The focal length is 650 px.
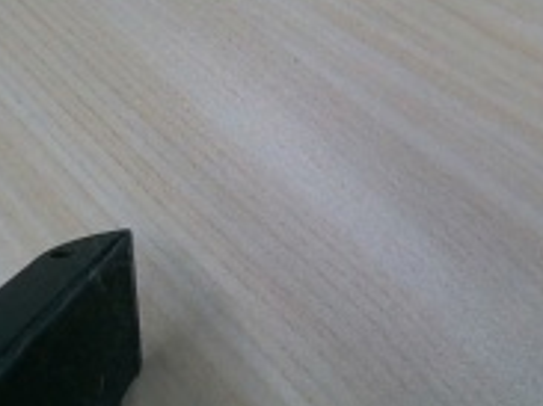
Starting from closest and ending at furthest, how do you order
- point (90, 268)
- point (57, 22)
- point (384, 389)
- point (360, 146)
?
point (90, 268)
point (384, 389)
point (360, 146)
point (57, 22)

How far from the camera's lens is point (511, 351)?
98mm

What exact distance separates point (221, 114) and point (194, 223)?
0.024 metres

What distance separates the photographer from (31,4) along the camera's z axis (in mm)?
146

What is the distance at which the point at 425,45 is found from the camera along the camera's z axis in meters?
0.131

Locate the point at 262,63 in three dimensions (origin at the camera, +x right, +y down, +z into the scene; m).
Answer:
(-0.001, -0.028, 0.132)

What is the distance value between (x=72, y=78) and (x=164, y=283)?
5.0 centimetres

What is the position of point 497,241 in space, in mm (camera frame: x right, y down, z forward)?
(39, 7, 108)

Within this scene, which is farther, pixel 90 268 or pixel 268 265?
pixel 268 265

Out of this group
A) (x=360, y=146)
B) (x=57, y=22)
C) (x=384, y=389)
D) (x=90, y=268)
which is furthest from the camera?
(x=57, y=22)

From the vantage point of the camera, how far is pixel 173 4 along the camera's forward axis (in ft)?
0.467

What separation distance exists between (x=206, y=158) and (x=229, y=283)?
0.026 metres

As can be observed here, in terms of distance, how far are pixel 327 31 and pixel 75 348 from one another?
0.088 m

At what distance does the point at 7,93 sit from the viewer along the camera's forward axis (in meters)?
0.134

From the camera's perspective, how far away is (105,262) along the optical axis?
0.080 metres

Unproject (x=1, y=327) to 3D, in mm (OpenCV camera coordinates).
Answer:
(-26, 12, 66)

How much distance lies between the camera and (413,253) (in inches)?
4.27

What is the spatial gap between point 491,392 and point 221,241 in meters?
0.051

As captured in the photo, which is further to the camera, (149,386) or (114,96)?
(114,96)

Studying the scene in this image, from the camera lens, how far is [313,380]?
0.326ft

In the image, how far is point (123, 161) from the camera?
0.123m

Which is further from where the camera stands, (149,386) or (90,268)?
(149,386)

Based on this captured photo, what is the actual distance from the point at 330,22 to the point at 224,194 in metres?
0.046
